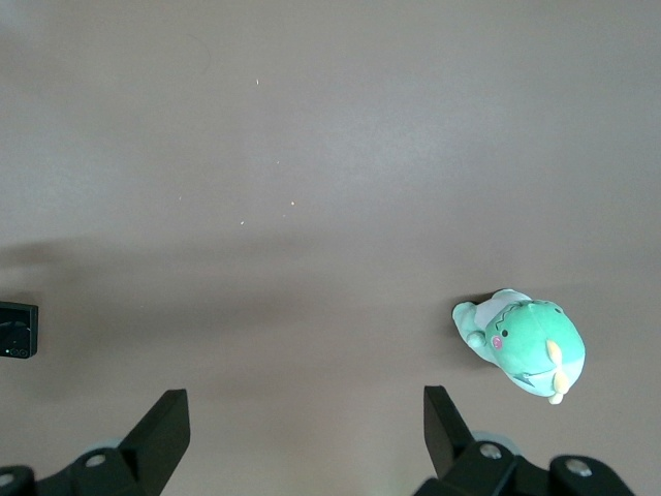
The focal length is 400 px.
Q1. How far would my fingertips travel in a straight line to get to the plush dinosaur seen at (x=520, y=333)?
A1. 14.2 inches

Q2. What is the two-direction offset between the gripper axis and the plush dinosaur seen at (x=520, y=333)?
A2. right 8.8 inches, down 2.6 inches

